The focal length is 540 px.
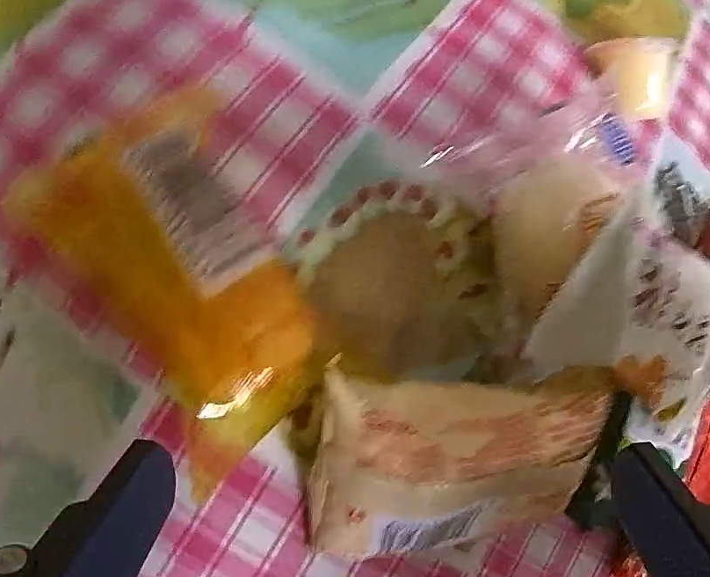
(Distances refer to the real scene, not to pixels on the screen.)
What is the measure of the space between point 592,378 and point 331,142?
0.399ft

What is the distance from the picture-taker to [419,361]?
0.183 metres

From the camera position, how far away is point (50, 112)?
0.536 feet

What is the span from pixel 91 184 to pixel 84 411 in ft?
0.228

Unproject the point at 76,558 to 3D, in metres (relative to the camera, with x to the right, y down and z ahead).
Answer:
(-0.044, 0.041, 0.068)

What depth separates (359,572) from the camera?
0.526 ft

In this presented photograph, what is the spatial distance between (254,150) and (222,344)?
0.085 metres

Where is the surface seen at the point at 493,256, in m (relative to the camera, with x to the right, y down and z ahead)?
(0.053, -0.012, 0.202)

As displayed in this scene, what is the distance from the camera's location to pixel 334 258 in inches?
7.18

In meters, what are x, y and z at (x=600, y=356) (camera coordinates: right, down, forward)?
(0.074, 0.021, 0.151)

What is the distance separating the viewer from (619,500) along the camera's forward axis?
98mm

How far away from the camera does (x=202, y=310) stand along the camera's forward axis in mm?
123

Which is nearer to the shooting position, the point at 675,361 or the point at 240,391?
the point at 240,391

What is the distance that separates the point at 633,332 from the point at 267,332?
0.355 feet

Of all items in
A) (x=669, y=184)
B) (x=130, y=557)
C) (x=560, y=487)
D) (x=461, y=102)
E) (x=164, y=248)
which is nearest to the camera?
(x=130, y=557)

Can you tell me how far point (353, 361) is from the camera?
0.176 metres

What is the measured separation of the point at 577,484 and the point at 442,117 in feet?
0.482

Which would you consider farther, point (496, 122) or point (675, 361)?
point (496, 122)

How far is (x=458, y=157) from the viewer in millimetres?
206

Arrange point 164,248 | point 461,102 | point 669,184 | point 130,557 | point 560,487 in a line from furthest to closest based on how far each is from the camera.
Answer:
point 669,184 > point 461,102 > point 560,487 > point 164,248 > point 130,557

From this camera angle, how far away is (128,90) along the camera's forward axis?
0.174 metres

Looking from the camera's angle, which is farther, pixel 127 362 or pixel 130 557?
pixel 127 362

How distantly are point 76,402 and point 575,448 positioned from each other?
0.492ft
